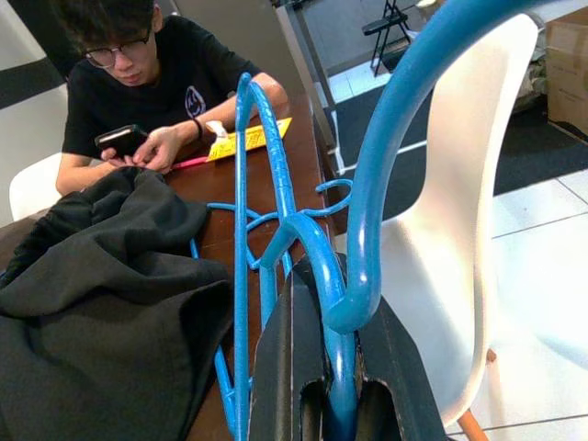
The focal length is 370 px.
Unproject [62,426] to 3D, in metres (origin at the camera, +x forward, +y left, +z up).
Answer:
(0.233, 0.137, -0.128)

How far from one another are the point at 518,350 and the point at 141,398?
952 millimetres

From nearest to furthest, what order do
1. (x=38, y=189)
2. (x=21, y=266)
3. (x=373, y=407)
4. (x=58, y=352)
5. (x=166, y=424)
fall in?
(x=373, y=407) → (x=166, y=424) → (x=58, y=352) → (x=21, y=266) → (x=38, y=189)

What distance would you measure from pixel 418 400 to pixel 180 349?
217 mm

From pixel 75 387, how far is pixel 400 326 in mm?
250

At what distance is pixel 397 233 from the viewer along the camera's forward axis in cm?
77.4

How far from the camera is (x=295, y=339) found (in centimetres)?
7.1

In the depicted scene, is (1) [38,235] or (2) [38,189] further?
(2) [38,189]

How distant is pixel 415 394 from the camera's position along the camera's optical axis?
2.50 inches

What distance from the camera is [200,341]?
26.7 centimetres

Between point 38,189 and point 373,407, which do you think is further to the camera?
point 38,189

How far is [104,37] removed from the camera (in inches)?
29.16

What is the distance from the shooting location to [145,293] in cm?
27.6

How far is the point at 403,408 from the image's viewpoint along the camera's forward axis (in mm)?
61

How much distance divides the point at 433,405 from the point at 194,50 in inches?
37.68

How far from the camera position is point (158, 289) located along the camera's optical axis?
0.916ft

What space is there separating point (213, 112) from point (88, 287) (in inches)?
22.33

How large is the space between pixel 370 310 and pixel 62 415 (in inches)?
9.94

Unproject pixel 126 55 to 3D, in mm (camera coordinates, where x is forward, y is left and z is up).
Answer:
(787, 334, 334)

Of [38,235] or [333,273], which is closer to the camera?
[333,273]

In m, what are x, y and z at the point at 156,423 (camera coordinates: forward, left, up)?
(0.230, 0.079, -0.125)

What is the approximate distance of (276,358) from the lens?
69 millimetres

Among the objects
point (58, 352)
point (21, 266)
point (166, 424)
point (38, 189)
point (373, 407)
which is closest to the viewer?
point (373, 407)
